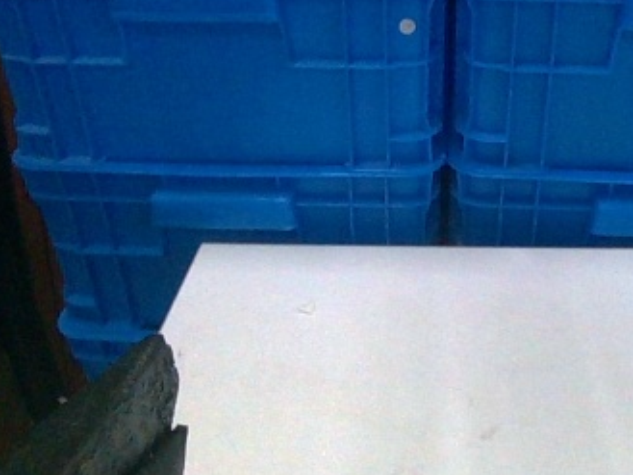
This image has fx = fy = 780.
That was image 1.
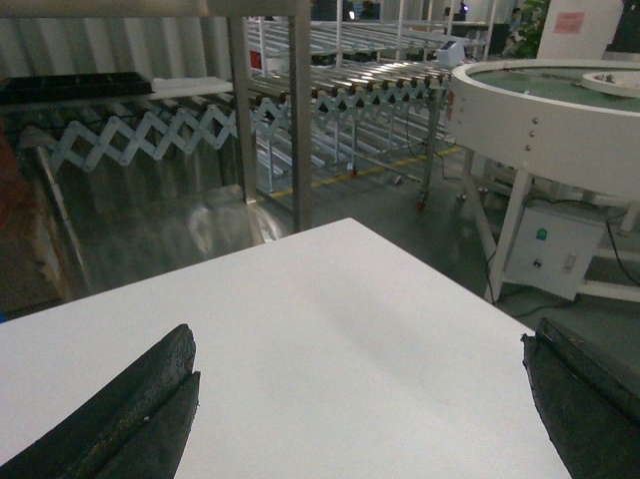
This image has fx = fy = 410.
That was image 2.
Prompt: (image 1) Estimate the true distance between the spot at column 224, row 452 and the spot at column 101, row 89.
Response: 264mm

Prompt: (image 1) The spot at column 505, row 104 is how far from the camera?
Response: 516mm

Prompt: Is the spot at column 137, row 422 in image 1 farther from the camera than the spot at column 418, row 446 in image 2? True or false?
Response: False

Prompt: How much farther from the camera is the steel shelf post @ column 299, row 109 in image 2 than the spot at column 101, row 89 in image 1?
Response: 390mm

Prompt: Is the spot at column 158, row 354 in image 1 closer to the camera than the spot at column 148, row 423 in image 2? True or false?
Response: False

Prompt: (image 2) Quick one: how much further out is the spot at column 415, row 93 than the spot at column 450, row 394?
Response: 1764mm

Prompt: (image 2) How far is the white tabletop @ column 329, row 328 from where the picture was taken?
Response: 490mm

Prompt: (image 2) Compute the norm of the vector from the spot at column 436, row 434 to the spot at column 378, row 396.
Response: 64mm

